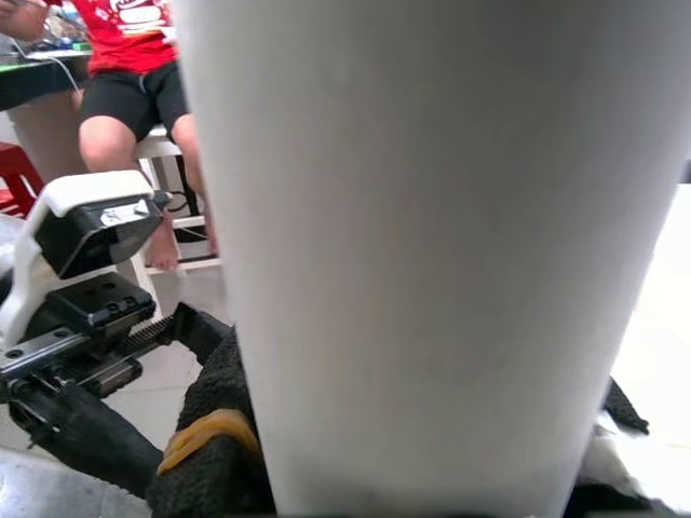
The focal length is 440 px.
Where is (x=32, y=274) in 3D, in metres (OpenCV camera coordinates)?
(-0.125, 0.008, 0.178)

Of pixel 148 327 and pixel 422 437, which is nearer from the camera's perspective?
pixel 422 437

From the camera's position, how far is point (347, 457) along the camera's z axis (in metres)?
0.061

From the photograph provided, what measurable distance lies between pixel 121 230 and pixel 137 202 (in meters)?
0.013

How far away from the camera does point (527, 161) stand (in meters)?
0.042

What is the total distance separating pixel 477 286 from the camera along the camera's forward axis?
48 mm

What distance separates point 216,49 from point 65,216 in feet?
0.480

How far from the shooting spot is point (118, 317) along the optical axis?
194 mm

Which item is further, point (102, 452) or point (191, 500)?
point (102, 452)

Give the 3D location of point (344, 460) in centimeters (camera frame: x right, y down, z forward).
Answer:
(0.0, 2.9, 6.2)

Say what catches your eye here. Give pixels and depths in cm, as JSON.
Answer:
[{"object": "seated person", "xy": [129, 66], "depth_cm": 99.3}]

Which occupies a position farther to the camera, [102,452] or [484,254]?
[102,452]

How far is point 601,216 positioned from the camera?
0.046 m

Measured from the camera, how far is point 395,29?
38mm

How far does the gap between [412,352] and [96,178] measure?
165 mm

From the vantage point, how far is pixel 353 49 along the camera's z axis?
40 millimetres

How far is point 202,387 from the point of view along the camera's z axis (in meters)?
0.066

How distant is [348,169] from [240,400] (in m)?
0.041
